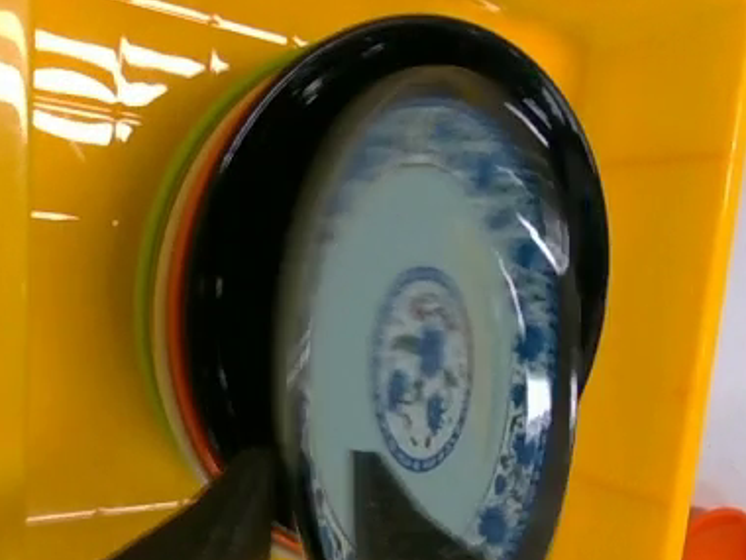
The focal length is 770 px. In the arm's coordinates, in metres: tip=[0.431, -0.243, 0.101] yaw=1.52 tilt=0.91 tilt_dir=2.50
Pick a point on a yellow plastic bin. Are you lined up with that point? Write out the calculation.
Yellow plastic bin: pixel (108, 14)
Going straight down, the gripper lands at: (303, 461)
Offset right in the image ≈ -0.007 m
Offset up in the image ≈ 0.100 m
Image right, in the arm's axes = (cos(yaw), sin(yaw)) = (cos(1.52), sin(1.52)) = (0.051, 0.999)
Image up, in the arm's axes = (-sin(yaw), cos(yaw)) = (-0.999, 0.051)
Move = offset right · image right + offset up · image up = -0.007 · (0.051, 0.999) + 0.100 · (-0.999, 0.051) = (-0.100, -0.002) m
Goal = tip + move = (0.431, -0.243) + (-0.100, -0.002) = (0.331, -0.245) m
Distance to move = √((-0.100)² + (-0.002)²) = 0.100 m
Lined up (within 0.02 m)? 0.100 ≥ 0.02, so no
